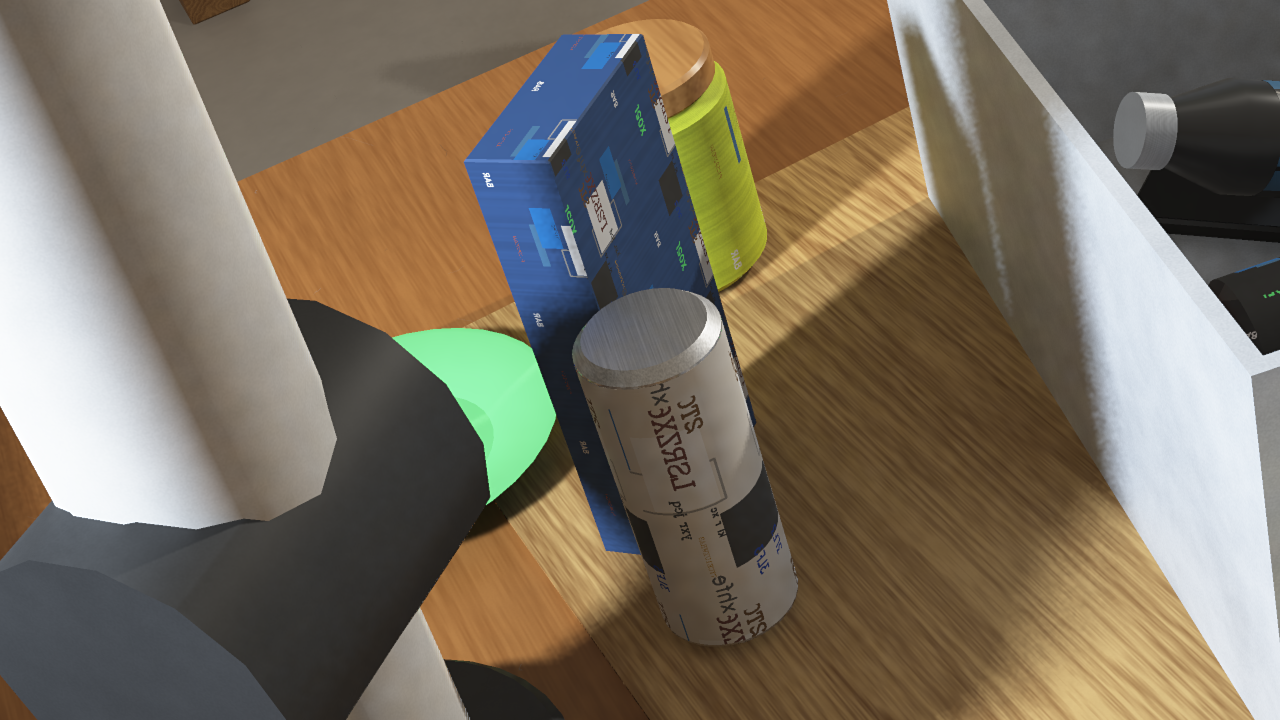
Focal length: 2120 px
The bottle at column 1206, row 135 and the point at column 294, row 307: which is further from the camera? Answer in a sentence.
In this photo, of the bottle at column 1206, row 135 and the point at column 294, row 307, the more distant one is the bottle at column 1206, row 135.
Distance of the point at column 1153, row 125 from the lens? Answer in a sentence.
The point at column 1153, row 125 has a depth from the camera of 0.817 m.
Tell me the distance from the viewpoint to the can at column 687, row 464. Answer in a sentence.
The can at column 687, row 464 sits 0.728 m from the camera.
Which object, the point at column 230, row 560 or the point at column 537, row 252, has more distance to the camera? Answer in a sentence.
Of the point at column 230, row 560 and the point at column 537, row 252, the one with the larger depth is the point at column 537, row 252.
